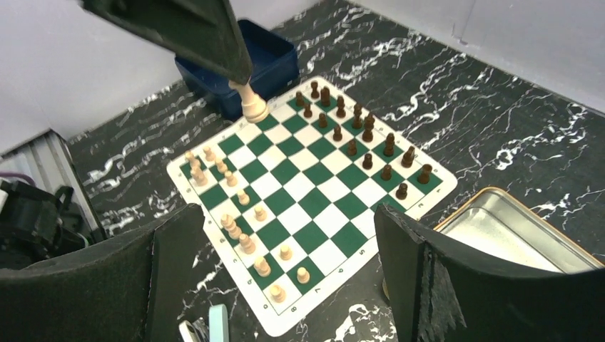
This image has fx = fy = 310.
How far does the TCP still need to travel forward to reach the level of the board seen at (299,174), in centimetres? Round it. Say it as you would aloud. Twenty-three centimetres.
